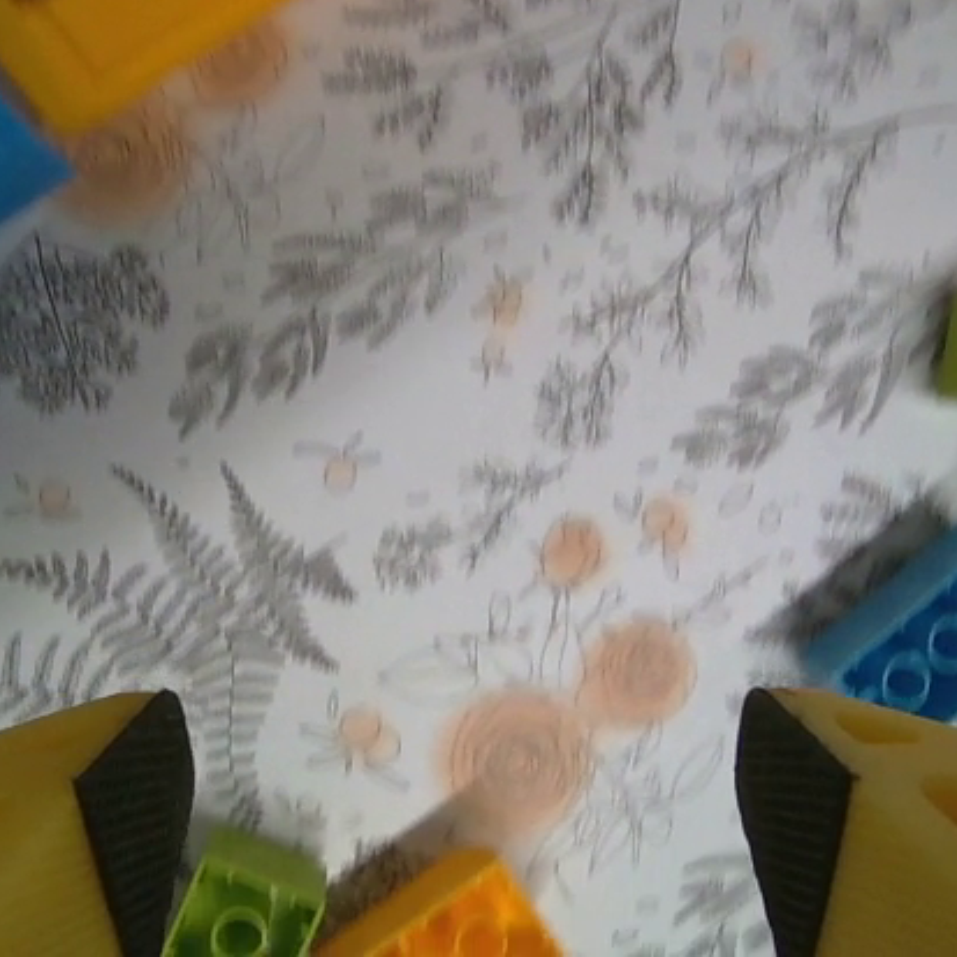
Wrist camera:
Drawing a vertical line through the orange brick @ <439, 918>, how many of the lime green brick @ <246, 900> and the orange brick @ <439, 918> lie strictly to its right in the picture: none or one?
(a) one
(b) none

(b) none

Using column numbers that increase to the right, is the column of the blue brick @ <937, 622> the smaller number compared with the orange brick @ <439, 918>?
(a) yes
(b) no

(b) no

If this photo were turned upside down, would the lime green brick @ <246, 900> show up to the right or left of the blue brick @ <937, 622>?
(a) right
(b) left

(a) right

